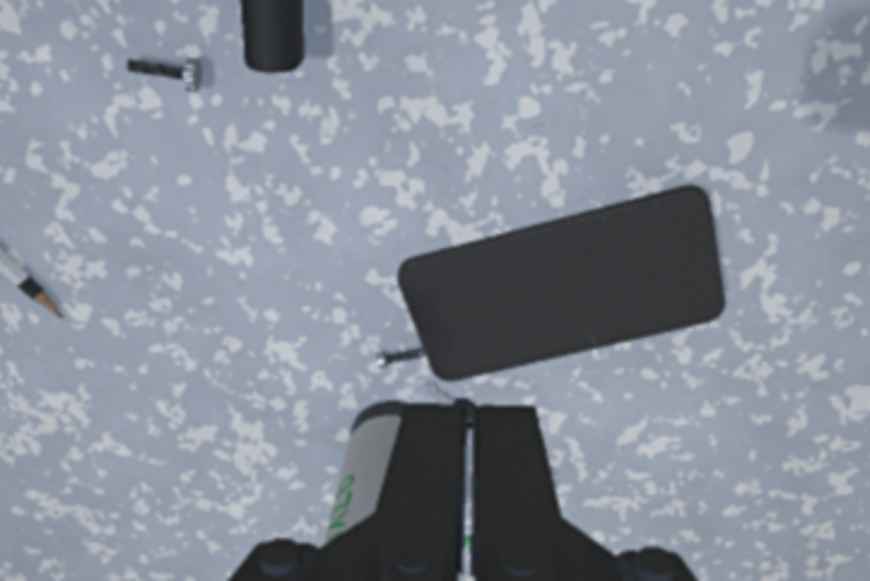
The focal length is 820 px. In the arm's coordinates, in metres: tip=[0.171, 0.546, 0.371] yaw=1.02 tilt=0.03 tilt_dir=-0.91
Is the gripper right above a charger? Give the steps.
Charger: at (271, 15)
Where the gripper would land: (486, 38)
Error right in the image ~ -0.085 m
Error up in the image ~ 0.015 m
Image right, in the arm's axes = (cos(yaw), sin(yaw)) = (cos(1.02), sin(1.02)) = (0.523, 0.852)
Image up, in the arm's axes = (-sin(yaw), cos(yaw)) = (-0.852, 0.523)
Move = error right * image right + error up * image up = -0.085 * (0.523, 0.852) + 0.015 * (-0.852, 0.523) = (-0.057, -0.065) m
Goal = tip + move = (0.171, 0.546) + (-0.057, -0.065) = (0.114, 0.481) m
Length of the move = sqrt((-0.057)**2 + (-0.065)**2) = 0.086 m
Lined up (within 0.02 m)? 0.086 >= 0.02, so no
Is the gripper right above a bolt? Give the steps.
Bolt: at (184, 73)
Where the gripper would land: (486, 38)
Error right in the image ~ -0.132 m
Error up in the image ~ -0.014 m
Image right, in the arm's axes = (cos(yaw), sin(yaw)) = (cos(1.02), sin(1.02)) = (0.523, 0.852)
Image up, in the arm's axes = (-sin(yaw), cos(yaw)) = (-0.852, 0.523)
Move = error right * image right + error up * image up = -0.132 * (0.523, 0.852) + (-0.014) * (-0.852, 0.523) = (-0.057, -0.120) m
Goal = tip + move = (0.171, 0.546) + (-0.057, -0.120) = (0.114, 0.426) m
Length of the move = sqrt((-0.057)**2 + (-0.120)**2) = 0.133 m
Lined up (within 0.02 m)? 0.133 >= 0.02, so no
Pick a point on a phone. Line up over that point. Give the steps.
Phone: at (567, 285)
Where the gripper would land: (486, 38)
Error right in the image ~ 0.045 m
Error up in the image ~ -0.117 m
Image right, in the arm's axes = (cos(yaw), sin(yaw)) = (cos(1.02), sin(1.02)) = (0.523, 0.852)
Image up, in the arm's axes = (-sin(yaw), cos(yaw)) = (-0.852, 0.523)
Move = error right * image right + error up * image up = 0.045 * (0.523, 0.852) + (-0.117) * (-0.852, 0.523) = (0.123, -0.023) m
Goal = tip + move = (0.171, 0.546) + (0.123, -0.023) = (0.294, 0.523) m
Length of the move = sqrt(0.123**2 + (-0.023)**2) = 0.125 m
Lined up to begin with (within 0.02 m)? 0.125 >= 0.02, so no
